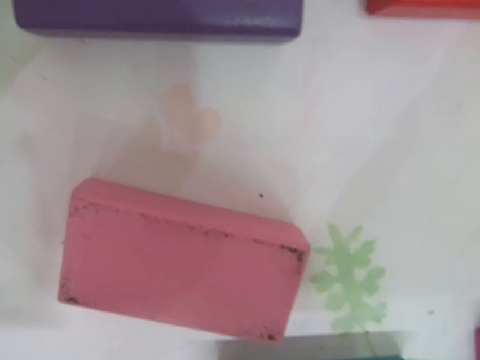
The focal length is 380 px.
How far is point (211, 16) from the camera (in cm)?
8.0
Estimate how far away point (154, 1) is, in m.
0.08
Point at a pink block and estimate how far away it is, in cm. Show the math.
Location: (167, 260)
Edges: (66, 237), (298, 288)
Apparent span = sqrt((298 - 66)**2 + (288 - 237)**2) = 238 px
Real span ~ 5.9 cm
Depth = focal length * real span / apparent span = 380 * 5.9 / 238 = 9.4 cm
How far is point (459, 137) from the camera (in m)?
0.10
